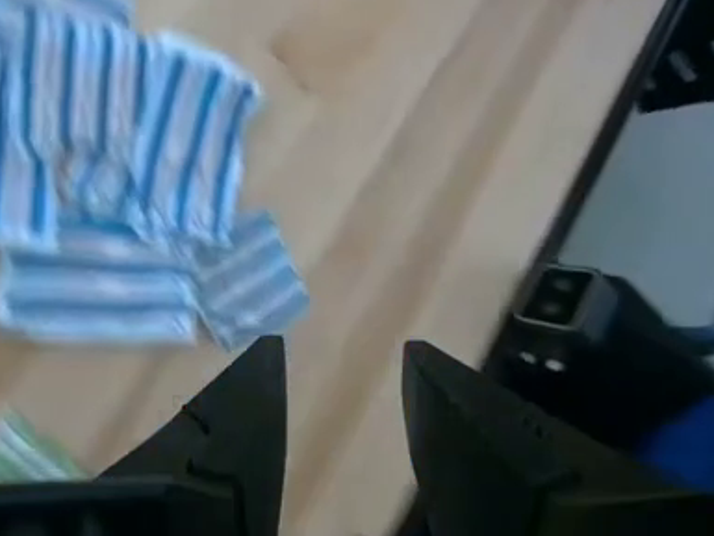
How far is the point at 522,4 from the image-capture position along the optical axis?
0.41m

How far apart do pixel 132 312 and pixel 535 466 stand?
236 millimetres

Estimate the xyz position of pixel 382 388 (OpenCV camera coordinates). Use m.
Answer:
(0.014, 0.071, 0.357)

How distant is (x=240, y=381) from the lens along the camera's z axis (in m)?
0.09

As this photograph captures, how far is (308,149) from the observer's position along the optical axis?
1.055 feet

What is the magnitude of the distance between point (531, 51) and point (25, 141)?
0.32 m

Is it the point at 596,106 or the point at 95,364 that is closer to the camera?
the point at 95,364

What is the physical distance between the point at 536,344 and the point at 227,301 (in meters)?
0.20

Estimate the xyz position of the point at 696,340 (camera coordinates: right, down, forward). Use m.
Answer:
(0.529, 0.113, 0.998)

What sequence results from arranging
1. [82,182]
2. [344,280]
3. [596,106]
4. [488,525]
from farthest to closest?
[596,106], [344,280], [82,182], [488,525]

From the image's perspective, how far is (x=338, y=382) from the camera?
33.9cm

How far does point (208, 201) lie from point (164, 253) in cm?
3.3

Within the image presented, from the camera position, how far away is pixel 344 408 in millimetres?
343

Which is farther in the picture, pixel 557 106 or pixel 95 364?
pixel 557 106

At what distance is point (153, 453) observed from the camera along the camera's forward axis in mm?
63

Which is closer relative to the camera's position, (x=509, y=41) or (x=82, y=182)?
(x=82, y=182)

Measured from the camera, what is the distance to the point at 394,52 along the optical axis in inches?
13.78

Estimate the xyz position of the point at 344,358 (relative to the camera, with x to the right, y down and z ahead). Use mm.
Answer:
(-8, 51, 341)

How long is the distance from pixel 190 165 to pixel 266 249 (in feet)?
0.19

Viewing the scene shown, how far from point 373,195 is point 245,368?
0.863ft

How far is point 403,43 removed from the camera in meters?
0.35

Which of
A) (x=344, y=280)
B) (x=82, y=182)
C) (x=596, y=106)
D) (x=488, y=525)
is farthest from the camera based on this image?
(x=596, y=106)

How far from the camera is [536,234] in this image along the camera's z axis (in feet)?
1.39
